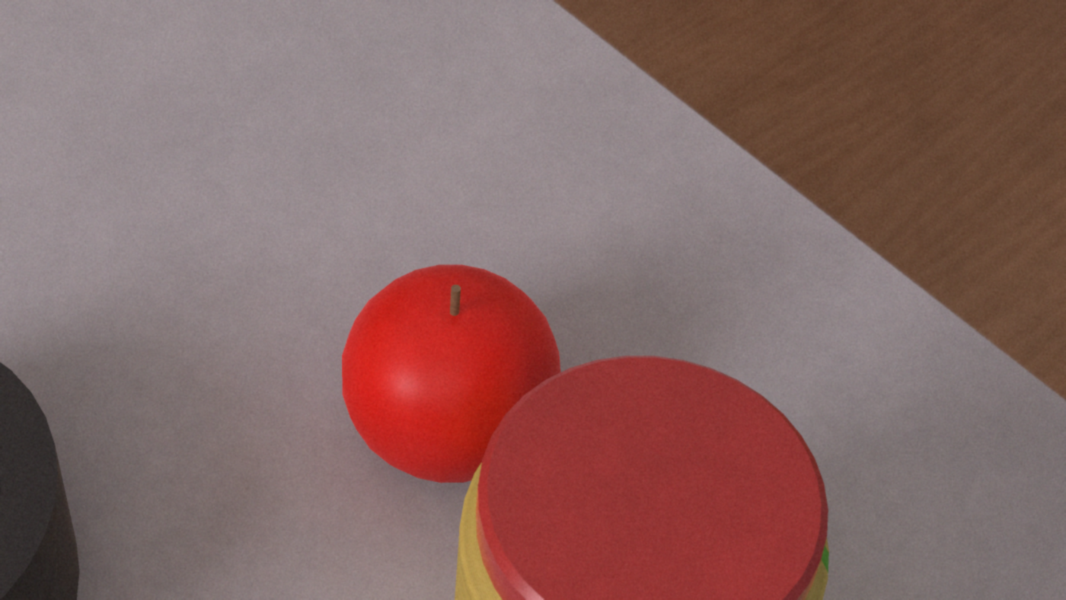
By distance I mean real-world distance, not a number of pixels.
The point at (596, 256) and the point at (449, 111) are 0.074 meters apart.
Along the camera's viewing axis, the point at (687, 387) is 0.471 meters out.
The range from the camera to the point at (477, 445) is 0.531 meters.
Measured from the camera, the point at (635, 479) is 0.454 meters away.
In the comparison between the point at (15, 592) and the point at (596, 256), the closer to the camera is the point at (15, 592).
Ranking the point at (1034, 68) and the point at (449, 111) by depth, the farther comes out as the point at (1034, 68).
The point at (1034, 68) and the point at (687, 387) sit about 1.435 meters from each other.
